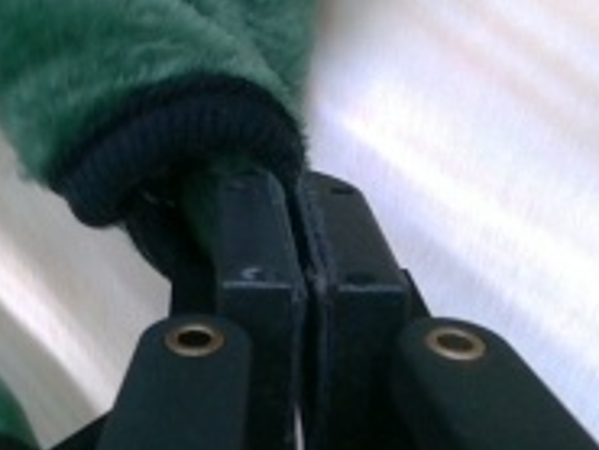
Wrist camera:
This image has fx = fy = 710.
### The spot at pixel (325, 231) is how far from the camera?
It's 8.4 cm away.

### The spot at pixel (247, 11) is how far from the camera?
It's 12.1 cm away.

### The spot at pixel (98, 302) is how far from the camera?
It's 13.0 cm away.

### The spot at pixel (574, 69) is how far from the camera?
It's 14.7 cm away.

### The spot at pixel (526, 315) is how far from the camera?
It's 13.1 cm away.

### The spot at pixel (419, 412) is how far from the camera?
It's 6.6 cm away.

